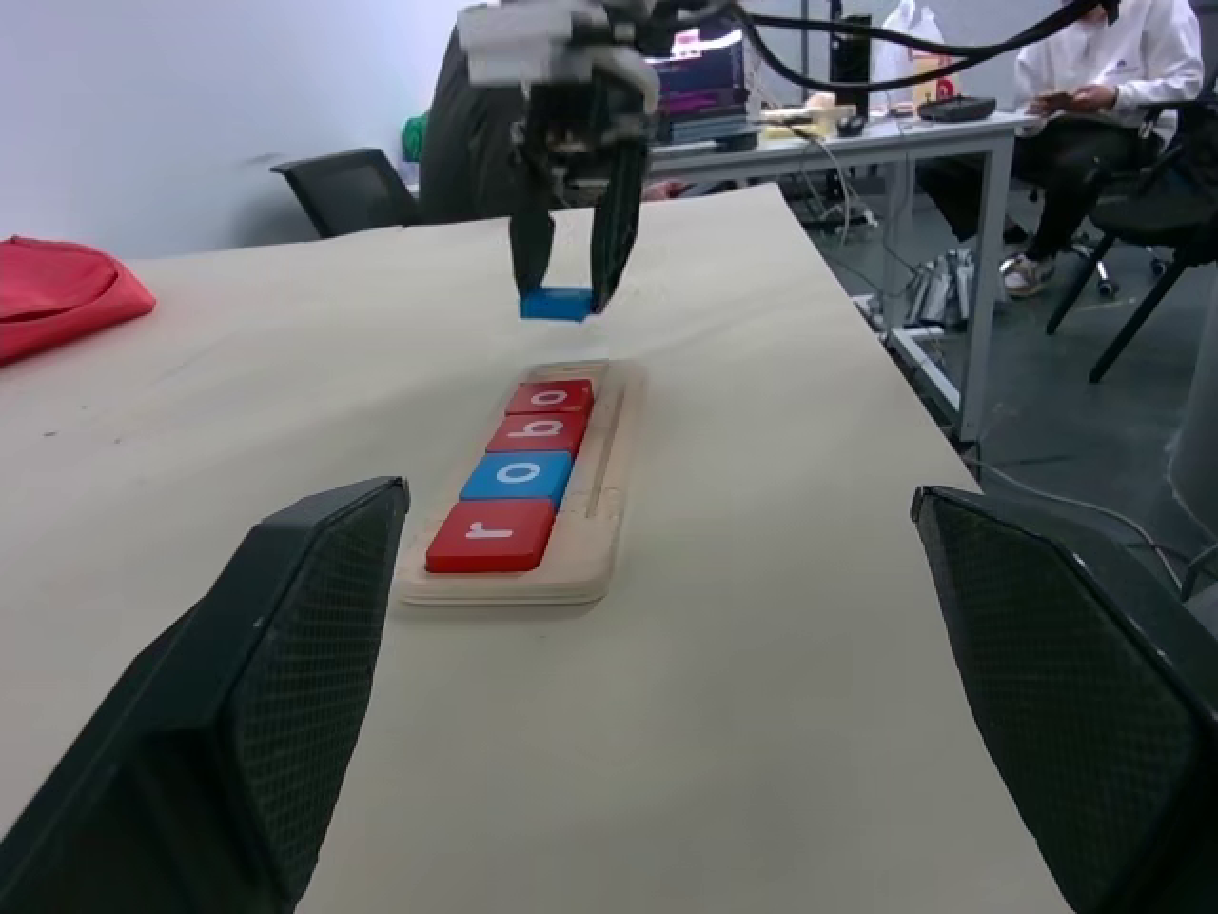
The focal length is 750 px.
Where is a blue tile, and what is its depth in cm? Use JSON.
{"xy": [554, 303], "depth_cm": 37.7}
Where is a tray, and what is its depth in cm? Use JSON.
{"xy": [600, 501], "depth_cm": 24.6}
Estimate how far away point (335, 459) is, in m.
0.323
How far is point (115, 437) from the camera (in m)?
0.379
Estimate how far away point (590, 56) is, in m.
0.295
